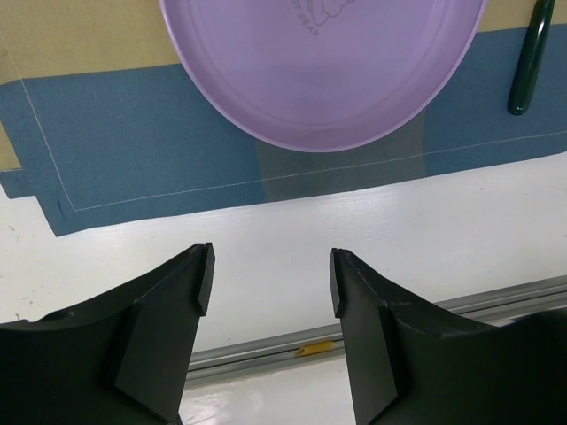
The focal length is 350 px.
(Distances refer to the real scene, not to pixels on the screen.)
- Can you measure the point at (500, 41) to the point at (404, 252)?
- 192 millimetres
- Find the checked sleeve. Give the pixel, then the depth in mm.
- no checked sleeve visible
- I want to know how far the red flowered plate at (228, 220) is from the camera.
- red flowered plate not found
- How much farther from the viewer is the point at (551, 99) than the plate at (323, 72)?
- 46 millimetres
